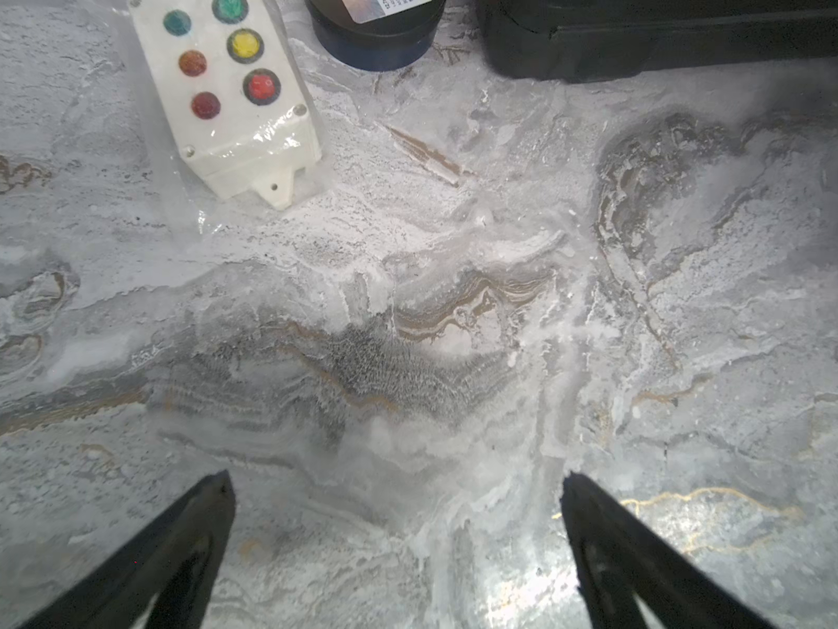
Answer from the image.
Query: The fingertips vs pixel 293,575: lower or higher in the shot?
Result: higher
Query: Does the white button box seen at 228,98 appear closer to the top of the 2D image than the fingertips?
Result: yes
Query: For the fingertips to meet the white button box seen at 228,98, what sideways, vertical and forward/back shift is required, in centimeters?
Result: 7.3cm to the left, 9.1cm up, 11.0cm forward
